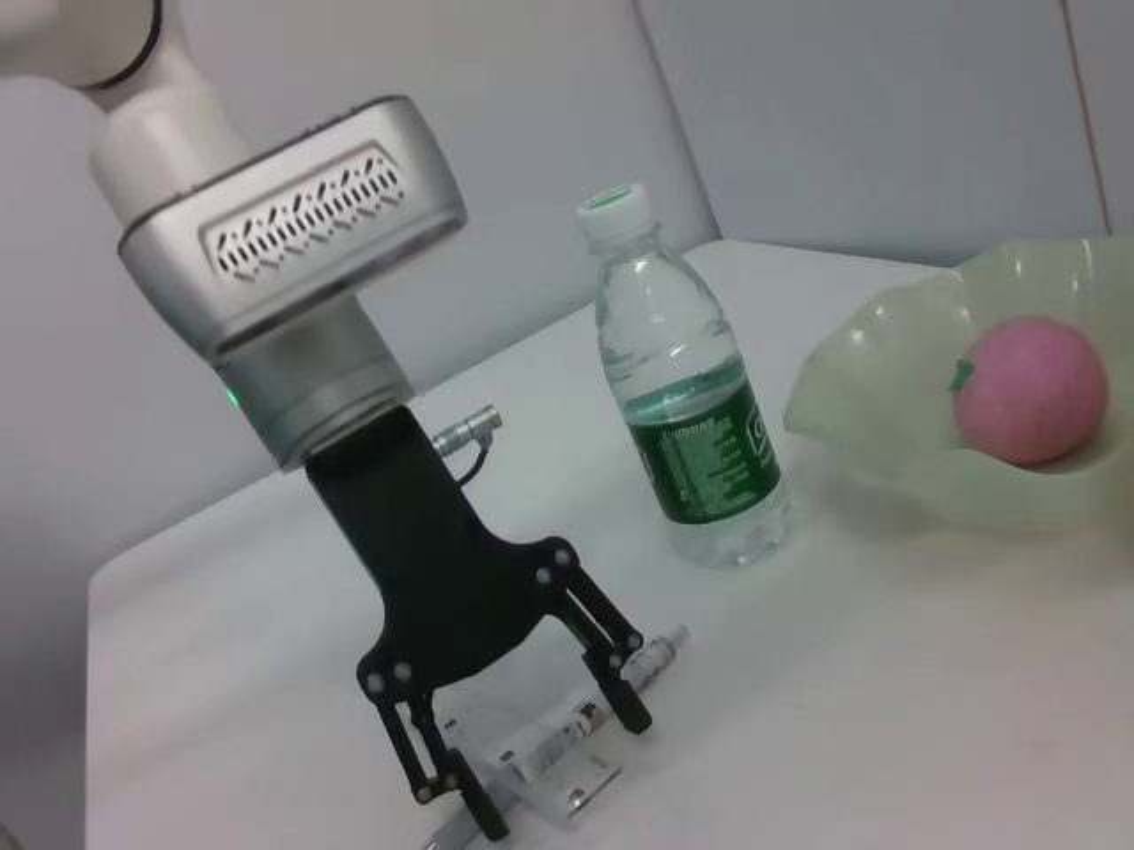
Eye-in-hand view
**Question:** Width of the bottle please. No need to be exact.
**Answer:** 57 mm

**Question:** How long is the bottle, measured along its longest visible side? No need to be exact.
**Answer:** 178 mm

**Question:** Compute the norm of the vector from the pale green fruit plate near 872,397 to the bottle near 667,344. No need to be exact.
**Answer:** 127 mm

